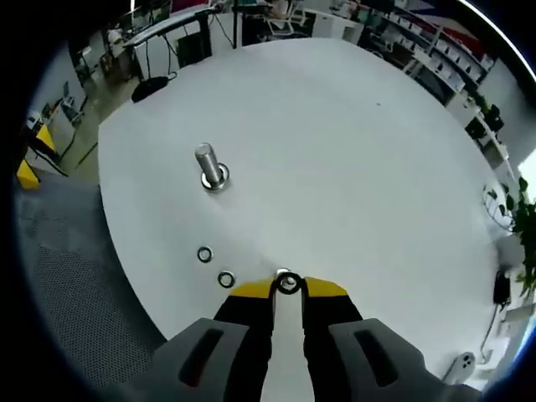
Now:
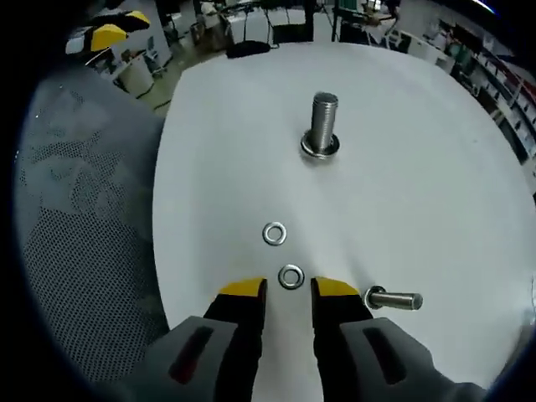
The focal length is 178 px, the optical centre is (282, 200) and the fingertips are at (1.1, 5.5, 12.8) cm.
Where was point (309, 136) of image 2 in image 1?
[205, 175]
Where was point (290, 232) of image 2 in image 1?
[214, 249]
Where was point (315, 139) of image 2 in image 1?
[209, 176]
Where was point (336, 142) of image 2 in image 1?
[226, 171]
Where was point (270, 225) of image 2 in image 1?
[201, 249]
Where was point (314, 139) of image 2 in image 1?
[209, 176]
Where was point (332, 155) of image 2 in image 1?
[227, 181]
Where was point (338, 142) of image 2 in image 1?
[228, 170]
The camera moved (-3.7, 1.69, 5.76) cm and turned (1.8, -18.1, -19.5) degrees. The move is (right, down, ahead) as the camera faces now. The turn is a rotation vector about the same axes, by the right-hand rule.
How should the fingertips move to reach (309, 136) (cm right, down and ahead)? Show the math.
Same point in image 1: (205, 175)
Lens distortion: too large to triangulate
Depth by eye ~ 15.3 cm
Right of the camera ~ 2.5 cm
Down from the camera ~ -5.8 cm
From the fingertips = (right, down, depth) - fingertips = (2.5, -5.8, 15.3) - (1.1, 5.5, 12.8) = (1.4, -11.3, 2.5) cm
Would closing now pinch that exact spot? no
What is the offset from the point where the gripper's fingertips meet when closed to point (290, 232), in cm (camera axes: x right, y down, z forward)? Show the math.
Same point in image 1: (214, 249)
Lens distortion: too large to triangulate
Depth by eye ~ 13.9 cm
Right of the camera = (x - centre x) * depth / focal length = (290 - 282) * 13.9 / 178 = 0.6 cm
Down from the camera = (y - centre y) * depth / focal length = (232 - 200) * 13.9 / 178 = 2.5 cm
From the fingertips = (right, down, depth) - fingertips = (0.6, 2.5, 13.9) - (1.1, 5.5, 12.8) = (-0.5, -3.0, 1.1) cm
Would closing now pinch that exact spot? no
